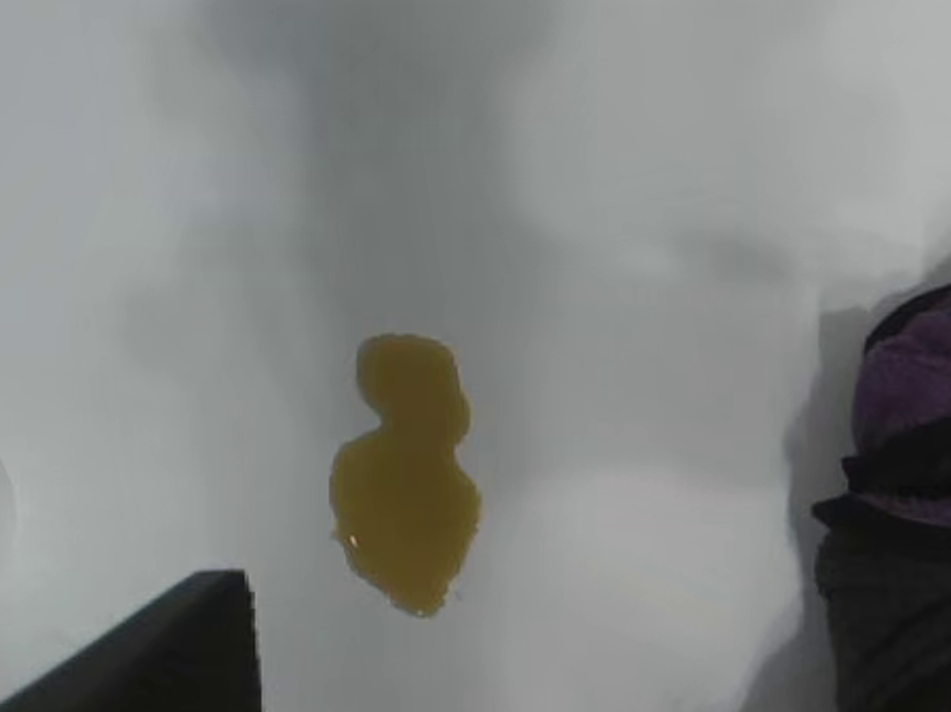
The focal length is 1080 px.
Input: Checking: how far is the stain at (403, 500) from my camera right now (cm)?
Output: 28.2 centimetres
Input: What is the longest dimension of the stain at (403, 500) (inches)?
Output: 2.8 inches
